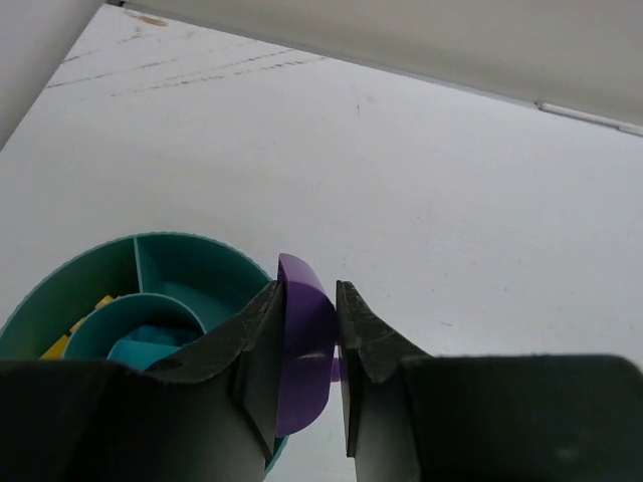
Tell which is farther away: the teal tub located at (182, 237) or the surface at (65, 18).
surface at (65, 18)

how much further is the surface at (397, 104) than the surface at (52, 175) from the cam
I need it in cm. Digits only.
8.9

What's the 3D distance the teal tub located at (182, 237) to the surface at (65, 18)? I need it in cm. Digits only.
33.1

what depth is the surface at (506, 248) at
I need it in cm. Digits only.
35.8

